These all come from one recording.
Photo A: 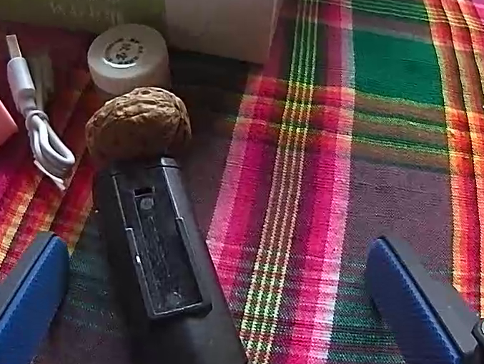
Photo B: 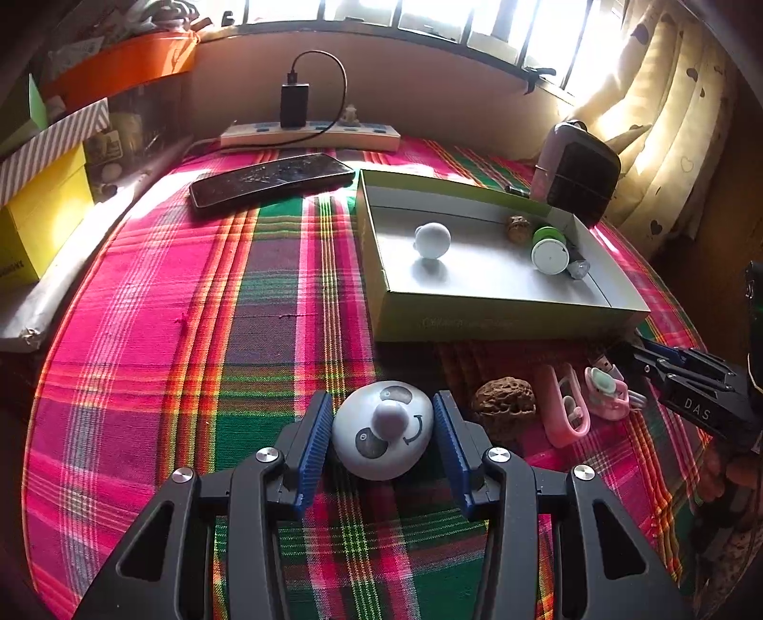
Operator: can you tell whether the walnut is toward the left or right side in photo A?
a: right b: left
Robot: b
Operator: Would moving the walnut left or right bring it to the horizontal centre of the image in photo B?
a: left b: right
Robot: a
